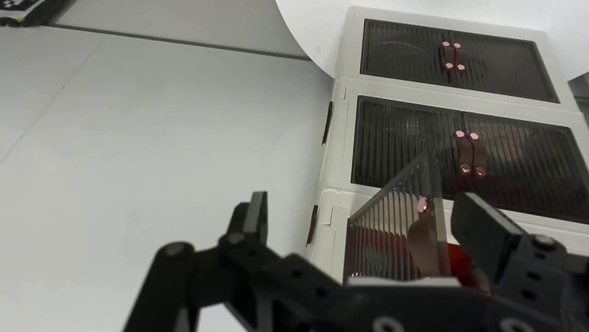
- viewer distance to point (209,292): 12 centimetres
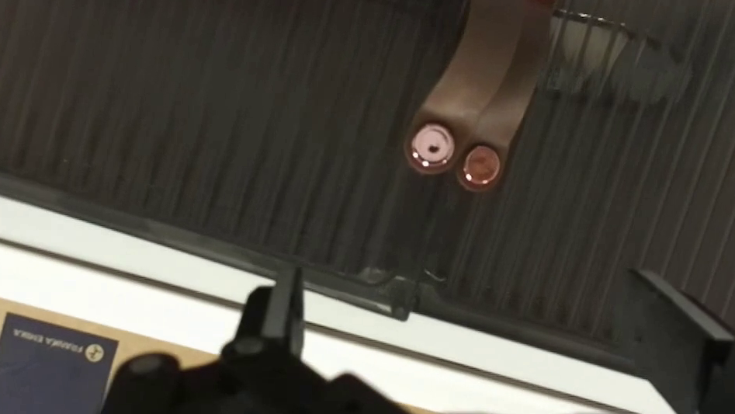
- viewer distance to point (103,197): 23 centimetres
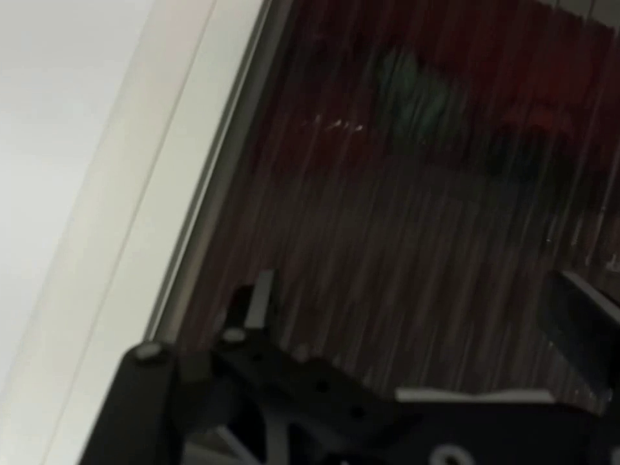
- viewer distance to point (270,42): 18 centimetres
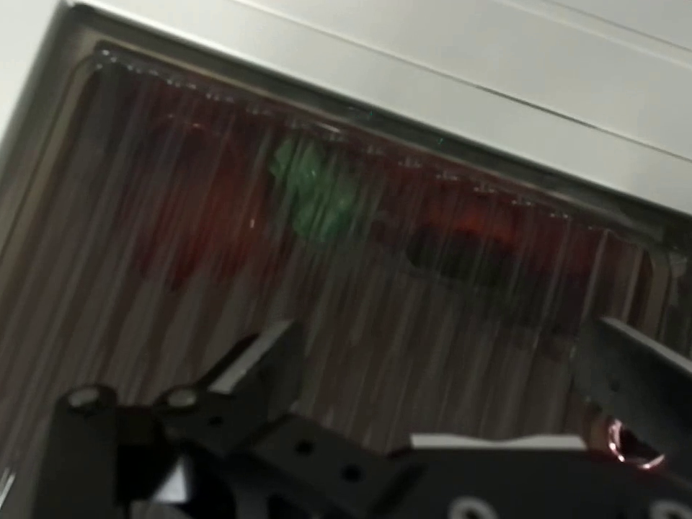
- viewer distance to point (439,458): 9 centimetres
